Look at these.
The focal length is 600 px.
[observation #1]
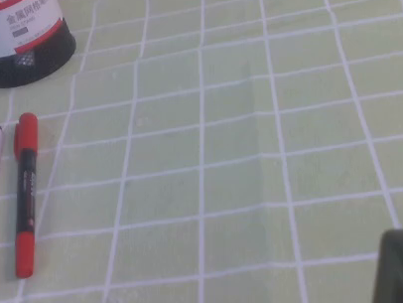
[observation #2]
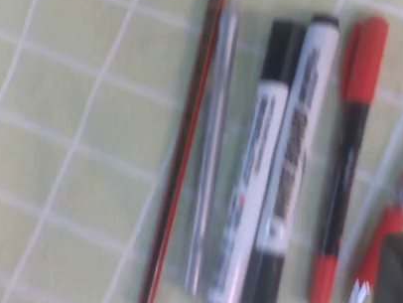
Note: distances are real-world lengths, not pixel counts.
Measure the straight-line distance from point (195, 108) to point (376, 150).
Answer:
I get 0.087 meters.
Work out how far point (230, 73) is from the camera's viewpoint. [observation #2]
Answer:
Around 0.290 meters.
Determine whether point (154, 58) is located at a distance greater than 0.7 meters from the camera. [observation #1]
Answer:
no
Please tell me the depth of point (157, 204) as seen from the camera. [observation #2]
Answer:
It's about 0.294 meters away.
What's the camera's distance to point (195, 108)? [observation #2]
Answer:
Close to 0.289 meters.
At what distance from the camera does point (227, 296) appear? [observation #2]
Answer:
It's roughly 0.271 meters from the lens.
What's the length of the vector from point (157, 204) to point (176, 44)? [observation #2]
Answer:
Around 0.080 meters, point to point.
